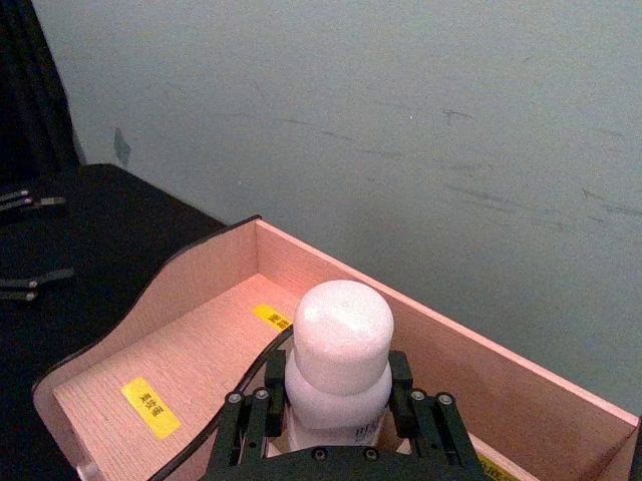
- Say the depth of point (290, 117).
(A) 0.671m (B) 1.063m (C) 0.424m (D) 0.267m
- (C)
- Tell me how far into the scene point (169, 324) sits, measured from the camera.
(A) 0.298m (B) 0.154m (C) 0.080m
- (A)
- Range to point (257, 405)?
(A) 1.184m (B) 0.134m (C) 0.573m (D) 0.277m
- (B)
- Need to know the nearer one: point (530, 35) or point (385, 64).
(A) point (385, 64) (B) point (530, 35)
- (B)
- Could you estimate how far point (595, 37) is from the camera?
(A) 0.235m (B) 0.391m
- (A)
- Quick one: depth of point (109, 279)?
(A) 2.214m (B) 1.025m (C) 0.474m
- (C)
